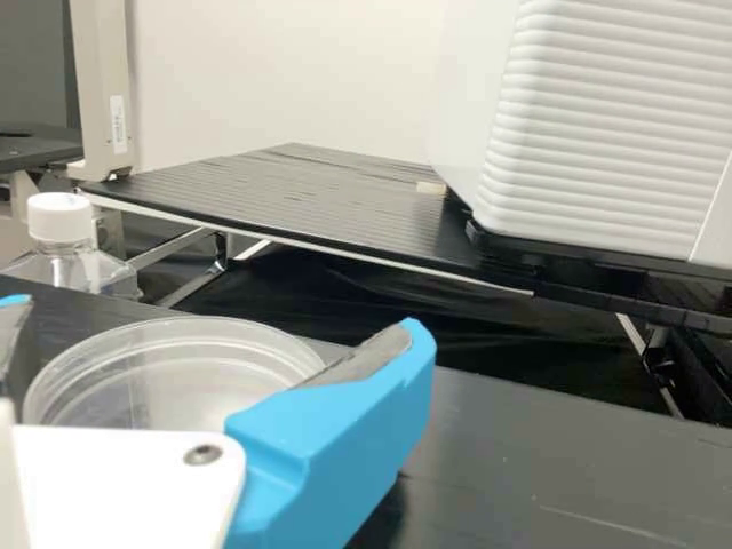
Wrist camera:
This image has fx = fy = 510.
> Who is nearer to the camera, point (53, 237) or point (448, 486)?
point (448, 486)
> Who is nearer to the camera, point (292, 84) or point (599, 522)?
point (599, 522)
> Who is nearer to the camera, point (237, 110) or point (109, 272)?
point (109, 272)
